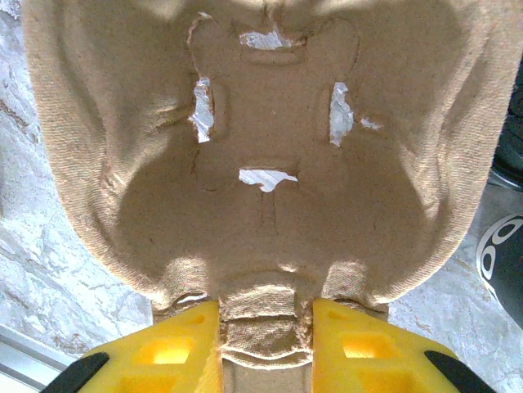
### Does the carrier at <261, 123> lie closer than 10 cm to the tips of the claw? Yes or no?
yes

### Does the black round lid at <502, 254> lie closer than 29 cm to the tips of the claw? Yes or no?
yes

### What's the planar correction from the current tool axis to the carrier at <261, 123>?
left: 0.1 cm, then up: 5.0 cm

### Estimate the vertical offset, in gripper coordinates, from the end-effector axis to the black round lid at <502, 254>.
down: 3.1 cm

